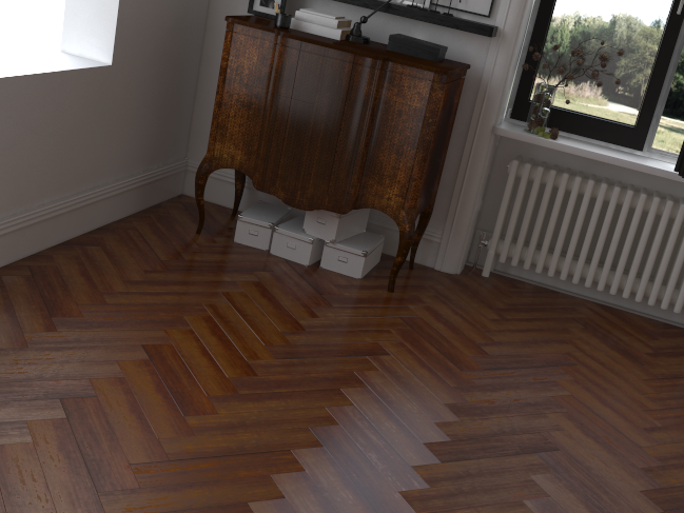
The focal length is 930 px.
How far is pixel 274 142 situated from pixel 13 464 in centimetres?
246

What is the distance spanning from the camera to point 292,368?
390cm

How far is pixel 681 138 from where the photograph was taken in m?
8.09

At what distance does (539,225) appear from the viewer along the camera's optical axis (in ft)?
17.7

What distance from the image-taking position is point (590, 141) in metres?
5.35

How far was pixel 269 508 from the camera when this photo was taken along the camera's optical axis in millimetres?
2935

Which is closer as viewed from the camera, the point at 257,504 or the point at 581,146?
the point at 257,504

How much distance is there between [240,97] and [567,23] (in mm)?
1881

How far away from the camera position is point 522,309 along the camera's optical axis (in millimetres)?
5166

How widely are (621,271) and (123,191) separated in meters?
2.84

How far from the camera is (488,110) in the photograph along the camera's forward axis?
5190 mm

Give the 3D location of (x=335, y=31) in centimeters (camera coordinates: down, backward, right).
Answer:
(-118, -491, -3)

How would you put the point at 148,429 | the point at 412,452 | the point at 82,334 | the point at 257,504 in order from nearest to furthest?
the point at 257,504 → the point at 148,429 → the point at 412,452 → the point at 82,334

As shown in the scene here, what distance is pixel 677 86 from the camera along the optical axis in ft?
26.2

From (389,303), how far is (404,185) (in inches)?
24.2

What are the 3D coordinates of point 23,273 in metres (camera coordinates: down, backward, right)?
(0.08, -4.27, -1.45)

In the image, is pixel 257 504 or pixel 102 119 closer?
pixel 257 504

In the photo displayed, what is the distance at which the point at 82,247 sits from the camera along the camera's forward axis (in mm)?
4729

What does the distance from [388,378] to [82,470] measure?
1469mm

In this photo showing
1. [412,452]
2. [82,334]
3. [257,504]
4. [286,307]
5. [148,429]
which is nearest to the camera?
[257,504]

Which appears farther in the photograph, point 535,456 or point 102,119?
point 102,119

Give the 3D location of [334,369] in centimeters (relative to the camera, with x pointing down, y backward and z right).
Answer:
(48, -397, -3)

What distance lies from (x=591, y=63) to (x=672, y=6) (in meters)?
0.51
